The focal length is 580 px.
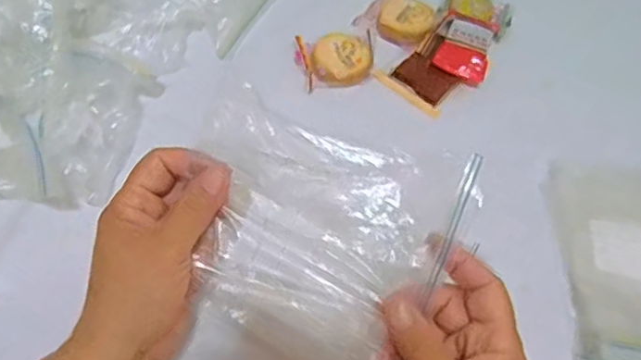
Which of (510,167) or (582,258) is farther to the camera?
(510,167)

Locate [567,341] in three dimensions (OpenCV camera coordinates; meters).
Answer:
(0.168, 0.111, 0.398)

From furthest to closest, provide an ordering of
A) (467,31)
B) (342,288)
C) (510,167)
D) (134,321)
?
(467,31)
(510,167)
(342,288)
(134,321)

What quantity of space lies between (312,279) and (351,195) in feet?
0.165

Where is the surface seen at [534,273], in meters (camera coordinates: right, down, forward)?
(0.154, 0.068, 0.421)

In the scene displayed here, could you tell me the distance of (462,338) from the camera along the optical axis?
308 mm

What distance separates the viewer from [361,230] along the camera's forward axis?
0.990ft

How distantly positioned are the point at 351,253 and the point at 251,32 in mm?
281

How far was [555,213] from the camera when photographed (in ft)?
1.457

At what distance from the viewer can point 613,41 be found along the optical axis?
560 mm

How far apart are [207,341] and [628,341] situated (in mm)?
271

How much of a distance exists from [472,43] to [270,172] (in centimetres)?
29.3

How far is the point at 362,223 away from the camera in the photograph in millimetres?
301

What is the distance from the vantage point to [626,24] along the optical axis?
1.879 ft

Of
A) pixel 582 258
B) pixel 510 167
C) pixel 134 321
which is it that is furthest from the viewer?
pixel 510 167

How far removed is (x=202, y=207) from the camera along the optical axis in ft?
0.984

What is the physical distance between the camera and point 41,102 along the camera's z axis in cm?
41.2

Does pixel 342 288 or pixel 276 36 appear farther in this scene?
pixel 276 36

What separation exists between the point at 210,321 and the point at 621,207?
1.045 feet

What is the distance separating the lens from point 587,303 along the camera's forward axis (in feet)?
1.319

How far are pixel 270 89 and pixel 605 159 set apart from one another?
0.919 feet

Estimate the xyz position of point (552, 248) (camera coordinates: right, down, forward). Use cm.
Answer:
(17.0, 5.0, 43.0)

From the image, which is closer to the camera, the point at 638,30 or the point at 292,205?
the point at 292,205
